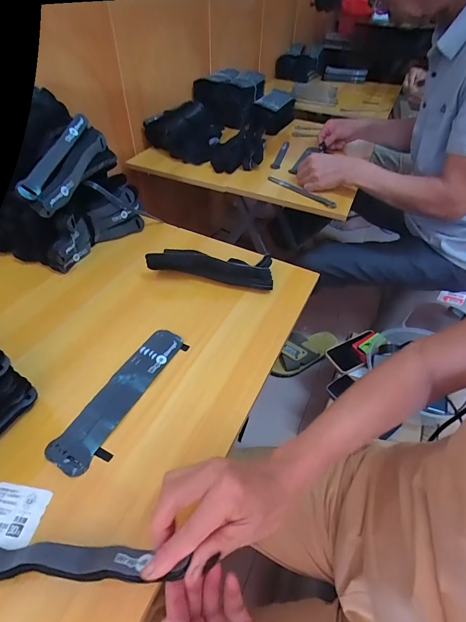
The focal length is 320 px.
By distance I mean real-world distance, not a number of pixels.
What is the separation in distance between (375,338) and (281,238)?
30.38 inches

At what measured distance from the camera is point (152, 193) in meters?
1.342

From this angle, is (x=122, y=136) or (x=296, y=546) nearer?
(x=296, y=546)

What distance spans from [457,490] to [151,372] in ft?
1.077

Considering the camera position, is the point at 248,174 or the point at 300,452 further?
the point at 248,174

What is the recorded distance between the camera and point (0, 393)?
32.9 centimetres

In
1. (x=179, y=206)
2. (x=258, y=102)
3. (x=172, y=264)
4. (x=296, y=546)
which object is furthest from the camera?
(x=179, y=206)

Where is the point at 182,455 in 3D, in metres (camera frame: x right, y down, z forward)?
(-0.055, 0.155, 0.343)

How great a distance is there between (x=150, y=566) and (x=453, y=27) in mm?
915

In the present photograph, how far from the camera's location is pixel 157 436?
353 mm

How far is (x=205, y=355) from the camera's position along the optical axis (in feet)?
1.409

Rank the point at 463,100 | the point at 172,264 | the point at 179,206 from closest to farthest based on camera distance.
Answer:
the point at 172,264
the point at 463,100
the point at 179,206

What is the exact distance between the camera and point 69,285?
21.02 inches

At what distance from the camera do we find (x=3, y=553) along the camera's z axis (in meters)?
0.271

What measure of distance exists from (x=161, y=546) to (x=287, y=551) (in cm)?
27.0

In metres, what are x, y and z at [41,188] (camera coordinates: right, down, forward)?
(-0.276, -0.176, 0.459)

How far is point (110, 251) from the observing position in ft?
1.939

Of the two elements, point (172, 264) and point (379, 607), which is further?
point (172, 264)

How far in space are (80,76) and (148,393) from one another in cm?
70.6

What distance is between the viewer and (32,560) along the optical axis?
254mm

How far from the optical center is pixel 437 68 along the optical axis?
0.649 meters

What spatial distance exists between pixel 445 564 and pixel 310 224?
119.7cm

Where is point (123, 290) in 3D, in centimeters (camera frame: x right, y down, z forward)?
(-18.1, -3.4, 53.0)
